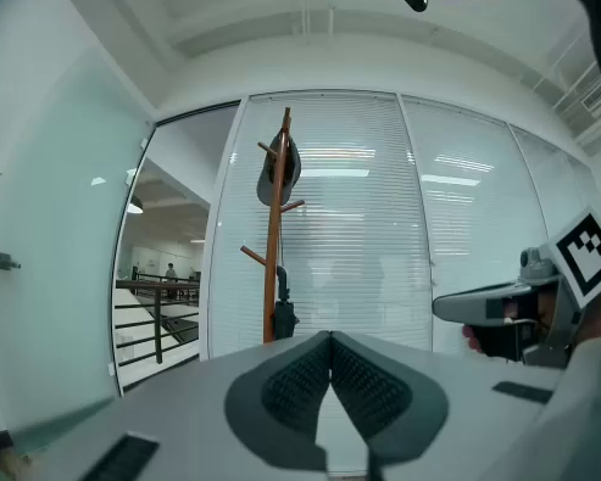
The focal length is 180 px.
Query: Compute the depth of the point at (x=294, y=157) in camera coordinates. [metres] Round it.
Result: 0.61 m
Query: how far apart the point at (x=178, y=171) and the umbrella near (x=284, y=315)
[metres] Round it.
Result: 2.18 m
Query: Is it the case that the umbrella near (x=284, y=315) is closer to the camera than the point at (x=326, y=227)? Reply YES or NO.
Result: YES
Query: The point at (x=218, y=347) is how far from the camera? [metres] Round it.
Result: 0.80 m
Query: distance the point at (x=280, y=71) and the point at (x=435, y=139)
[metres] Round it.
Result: 1.25 m
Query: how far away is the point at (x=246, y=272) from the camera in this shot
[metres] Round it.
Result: 0.86 m
